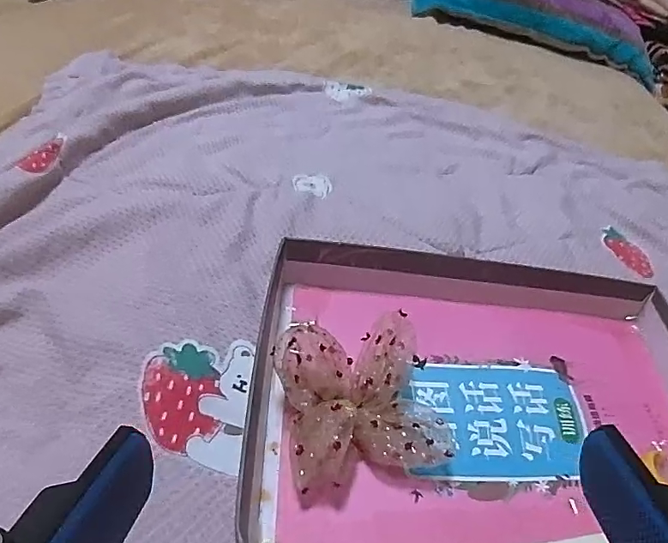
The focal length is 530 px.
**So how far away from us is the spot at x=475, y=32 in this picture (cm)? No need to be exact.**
102 centimetres

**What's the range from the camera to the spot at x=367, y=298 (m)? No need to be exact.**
0.37 metres

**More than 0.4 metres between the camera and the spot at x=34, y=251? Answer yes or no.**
No

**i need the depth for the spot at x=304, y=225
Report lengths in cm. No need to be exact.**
41 centimetres

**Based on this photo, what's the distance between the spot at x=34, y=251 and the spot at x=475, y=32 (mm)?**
997 millimetres

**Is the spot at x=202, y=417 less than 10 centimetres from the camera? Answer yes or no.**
No

